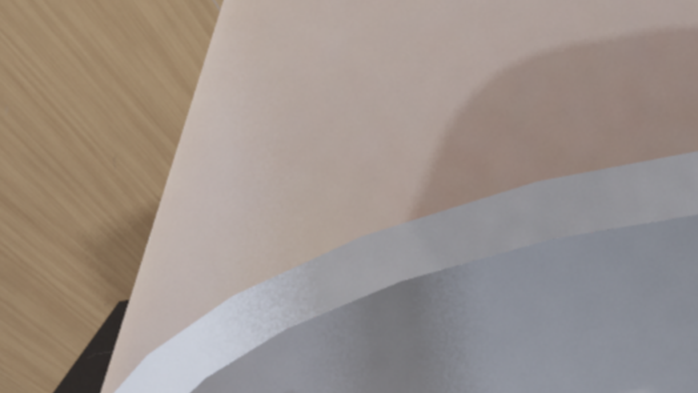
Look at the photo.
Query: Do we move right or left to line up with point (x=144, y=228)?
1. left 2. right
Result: 1.
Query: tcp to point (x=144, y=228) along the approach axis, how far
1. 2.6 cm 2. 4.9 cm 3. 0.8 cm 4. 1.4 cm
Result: 2.
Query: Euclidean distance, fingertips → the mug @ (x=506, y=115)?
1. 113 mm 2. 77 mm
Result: 1.
